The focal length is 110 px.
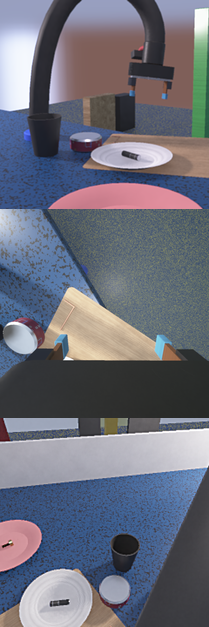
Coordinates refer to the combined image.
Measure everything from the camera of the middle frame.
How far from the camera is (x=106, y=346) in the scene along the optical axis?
27.0 cm

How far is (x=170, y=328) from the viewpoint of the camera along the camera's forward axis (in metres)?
1.02

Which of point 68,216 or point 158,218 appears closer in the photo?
point 158,218

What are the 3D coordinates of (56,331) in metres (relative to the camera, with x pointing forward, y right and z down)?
(0.276, -0.117, 0.044)

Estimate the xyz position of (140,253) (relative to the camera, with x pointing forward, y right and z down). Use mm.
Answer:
(860, 277, -456)

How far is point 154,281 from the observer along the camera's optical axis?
0.91 meters

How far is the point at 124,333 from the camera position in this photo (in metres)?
0.25

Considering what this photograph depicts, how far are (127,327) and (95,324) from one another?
2.85 inches

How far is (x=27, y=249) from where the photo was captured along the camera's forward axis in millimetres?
222

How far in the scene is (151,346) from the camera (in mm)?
253

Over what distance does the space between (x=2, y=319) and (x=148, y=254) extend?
0.94m

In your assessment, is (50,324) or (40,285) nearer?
(40,285)

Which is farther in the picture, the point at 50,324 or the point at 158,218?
the point at 158,218

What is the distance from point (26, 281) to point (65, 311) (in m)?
0.10

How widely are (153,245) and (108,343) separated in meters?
0.88

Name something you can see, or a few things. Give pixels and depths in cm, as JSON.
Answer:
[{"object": "hex key", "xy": [69, 314], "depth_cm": 25.2}, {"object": "can", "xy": [24, 335], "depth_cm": 24.9}]

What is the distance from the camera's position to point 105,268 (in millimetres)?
929

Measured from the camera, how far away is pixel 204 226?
757mm
